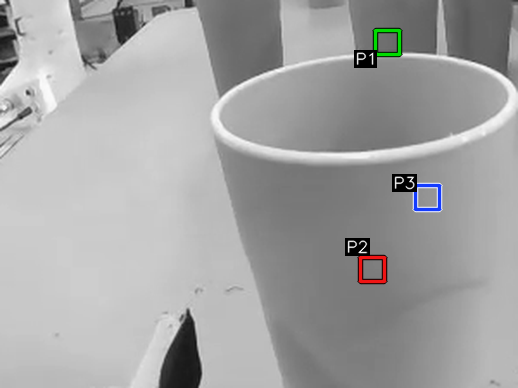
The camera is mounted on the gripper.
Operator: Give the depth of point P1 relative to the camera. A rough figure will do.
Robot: about 54 centimetres
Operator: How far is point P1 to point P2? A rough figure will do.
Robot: about 44 centimetres
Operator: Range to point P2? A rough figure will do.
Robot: about 14 centimetres
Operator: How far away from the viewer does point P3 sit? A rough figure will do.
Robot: about 13 centimetres
